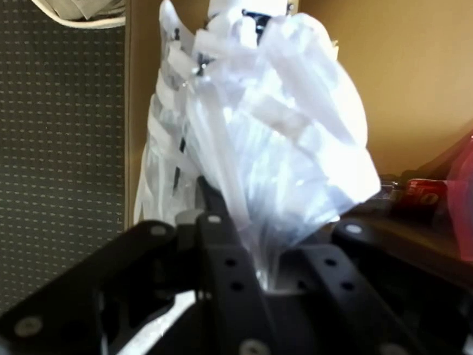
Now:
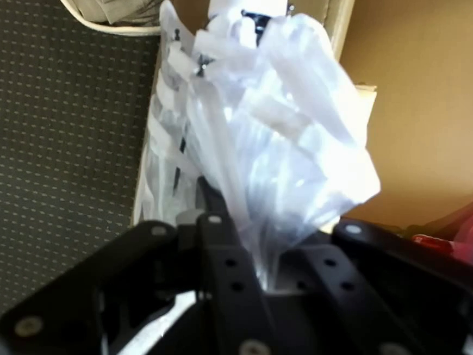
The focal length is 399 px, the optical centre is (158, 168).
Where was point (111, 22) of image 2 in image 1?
[87, 17]
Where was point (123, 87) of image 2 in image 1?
[112, 80]
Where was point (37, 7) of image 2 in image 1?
[15, 13]
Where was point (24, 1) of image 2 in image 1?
[2, 10]
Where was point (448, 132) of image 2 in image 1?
[428, 74]
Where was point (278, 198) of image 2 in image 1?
moved
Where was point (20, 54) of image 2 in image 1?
[6, 62]
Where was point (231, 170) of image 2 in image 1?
moved
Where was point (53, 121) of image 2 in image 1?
[49, 124]
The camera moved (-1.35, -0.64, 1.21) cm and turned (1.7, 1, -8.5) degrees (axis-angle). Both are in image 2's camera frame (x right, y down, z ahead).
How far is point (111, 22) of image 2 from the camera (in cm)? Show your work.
Match in image 1: (87, 17)
Lens distortion: small
Without the rotation = (87, 17) rotated by (-1.7, -1, 8.5) degrees = (103, 21)
Disparity in x = 103 - 111 = -8 px, too small to triangulate
Depth by eye: about 63.1 cm
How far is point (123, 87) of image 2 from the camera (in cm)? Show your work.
Match in image 1: (112, 80)
Lens distortion: small
Without the rotation = (112, 80) rotated by (-1.7, -1, 8.5) degrees = (118, 86)
Disparity in x = 118 - 123 = -5 px, too small to triangulate
Depth by eye: about 97.0 cm
